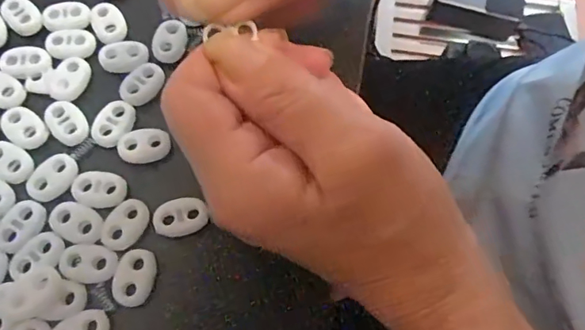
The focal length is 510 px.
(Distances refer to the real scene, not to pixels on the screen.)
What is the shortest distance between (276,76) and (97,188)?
0.104m

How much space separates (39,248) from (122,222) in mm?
34

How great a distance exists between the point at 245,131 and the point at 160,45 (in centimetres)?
10.7

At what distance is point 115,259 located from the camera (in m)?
0.205

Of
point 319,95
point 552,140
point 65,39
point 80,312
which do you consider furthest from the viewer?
point 552,140

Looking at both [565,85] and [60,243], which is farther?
[565,85]

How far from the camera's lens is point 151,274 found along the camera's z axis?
0.204 meters

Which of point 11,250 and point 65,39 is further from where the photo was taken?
point 65,39

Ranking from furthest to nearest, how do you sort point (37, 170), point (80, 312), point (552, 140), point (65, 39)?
point (552, 140) > point (65, 39) > point (37, 170) > point (80, 312)

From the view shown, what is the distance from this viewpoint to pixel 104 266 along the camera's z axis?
0.205 metres

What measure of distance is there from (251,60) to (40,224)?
0.389ft

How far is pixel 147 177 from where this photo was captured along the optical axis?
8.84 inches

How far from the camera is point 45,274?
197 millimetres

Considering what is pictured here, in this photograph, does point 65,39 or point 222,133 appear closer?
point 222,133

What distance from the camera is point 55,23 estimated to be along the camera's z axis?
9.64 inches

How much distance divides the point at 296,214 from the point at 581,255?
0.148 meters

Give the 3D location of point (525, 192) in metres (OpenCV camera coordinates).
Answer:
(0.126, 0.015, 0.274)

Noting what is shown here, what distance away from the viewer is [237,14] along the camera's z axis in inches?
6.52

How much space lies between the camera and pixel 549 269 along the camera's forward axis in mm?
242

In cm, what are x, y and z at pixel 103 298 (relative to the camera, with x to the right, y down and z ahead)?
(-7.5, 5.3, 20.1)

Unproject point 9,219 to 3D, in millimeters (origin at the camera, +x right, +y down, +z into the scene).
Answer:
(-117, 22, 209)

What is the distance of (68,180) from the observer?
21.7 centimetres

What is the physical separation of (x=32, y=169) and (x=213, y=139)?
0.109 metres
